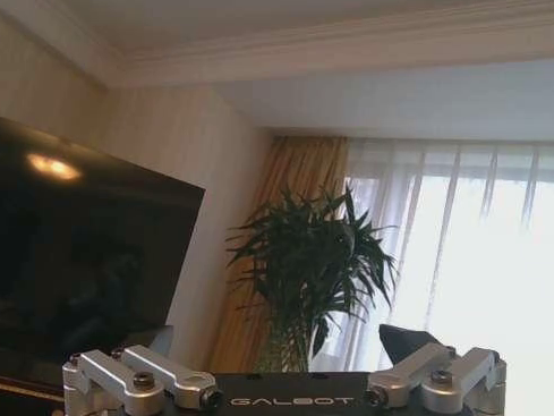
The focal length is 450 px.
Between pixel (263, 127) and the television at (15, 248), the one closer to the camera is the television at (15, 248).
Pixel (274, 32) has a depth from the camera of 2.20m.
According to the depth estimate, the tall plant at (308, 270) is 1.81m from the camera.
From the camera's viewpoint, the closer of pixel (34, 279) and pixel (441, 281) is pixel (34, 279).
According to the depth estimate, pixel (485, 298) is 2.22m from the camera.
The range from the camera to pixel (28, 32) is 2.31m.
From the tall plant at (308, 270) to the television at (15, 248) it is 1.21m.
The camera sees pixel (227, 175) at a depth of 2.61m.
